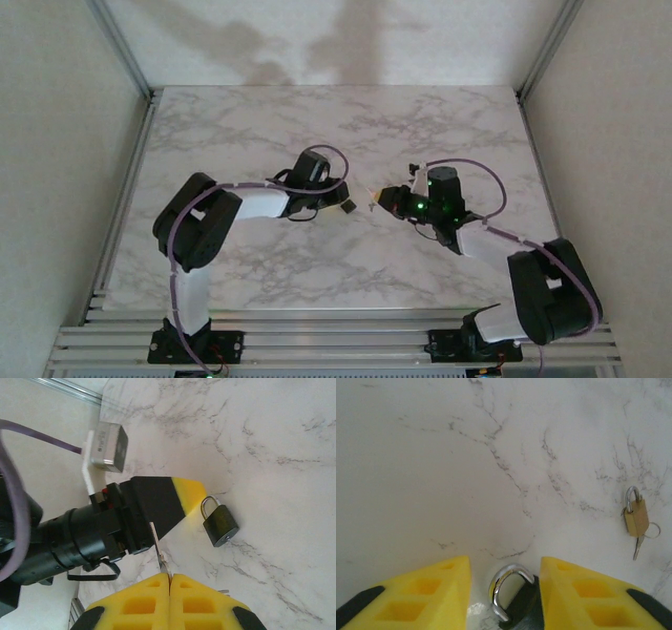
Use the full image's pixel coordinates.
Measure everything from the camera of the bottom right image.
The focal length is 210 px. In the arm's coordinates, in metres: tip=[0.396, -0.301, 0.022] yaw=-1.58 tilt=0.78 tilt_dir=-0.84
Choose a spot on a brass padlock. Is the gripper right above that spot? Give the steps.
Brass padlock: at (636, 515)
Spot straight below the gripper: (494, 561)
Error right in the picture ≈ 0.136 m
Error up in the picture ≈ 0.018 m
Picture right, in the arm's axes = (cos(yaw), sin(yaw)) = (cos(-1.58), sin(-1.58)) = (-0.009, -1.000)
Picture up, in the arm's axes = (-sin(yaw), cos(yaw)) = (1.000, -0.009)
Move = error right × picture right + error up × picture up = 0.136 × (-0.009, -1.000) + 0.018 × (1.000, -0.009) = (0.017, -0.136) m
New position = tip + move = (0.396, -0.301) + (0.017, -0.136) = (0.413, -0.437) m
Distance to move = √(0.017² + (-0.136)²) = 0.137 m
Lined up (within 0.02 m)? 0.137 ≥ 0.02, so no
